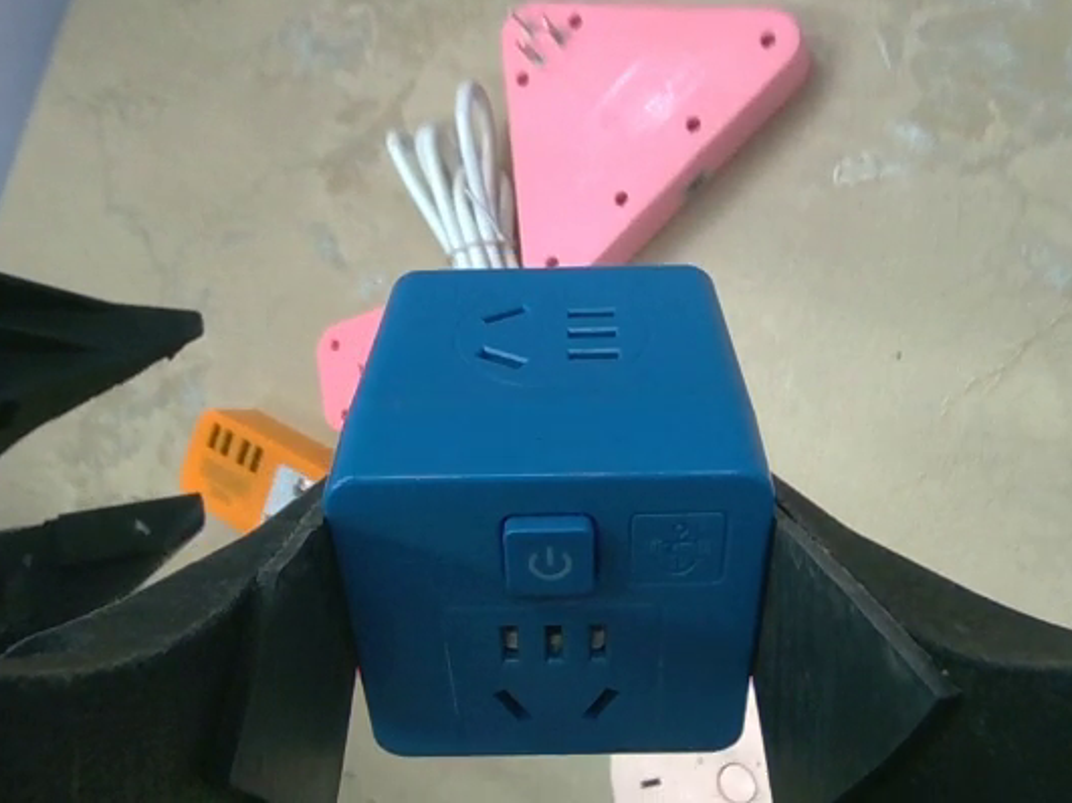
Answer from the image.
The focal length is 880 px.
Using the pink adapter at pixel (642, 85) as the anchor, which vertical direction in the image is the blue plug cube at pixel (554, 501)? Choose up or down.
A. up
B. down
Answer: B
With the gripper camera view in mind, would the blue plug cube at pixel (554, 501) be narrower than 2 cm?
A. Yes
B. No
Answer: B
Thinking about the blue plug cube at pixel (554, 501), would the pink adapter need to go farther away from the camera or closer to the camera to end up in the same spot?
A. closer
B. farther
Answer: A
